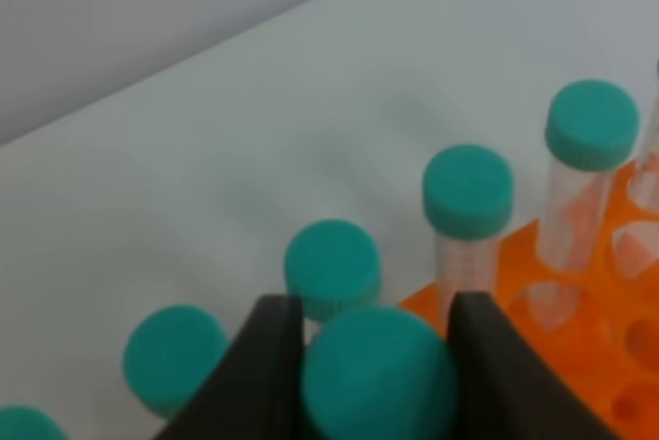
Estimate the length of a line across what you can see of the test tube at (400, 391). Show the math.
Physical span ≈ 1.9 cm
Opposite edges: (301, 391), (456, 391)
Apparent span = 456 − 301 = 155 px
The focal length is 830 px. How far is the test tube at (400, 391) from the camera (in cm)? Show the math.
Depth = focal length × physical span ÷ apparent span = 830 × 1.9 ÷ 155 = 10.2 cm
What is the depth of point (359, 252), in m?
0.195
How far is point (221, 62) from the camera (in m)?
0.417
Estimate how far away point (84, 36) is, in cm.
39.0
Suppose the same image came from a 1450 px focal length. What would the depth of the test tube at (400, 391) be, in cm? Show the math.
Depth = focal length × physical span ÷ apparent span = 1450 × 1.9 ÷ 155 = 17.8 cm
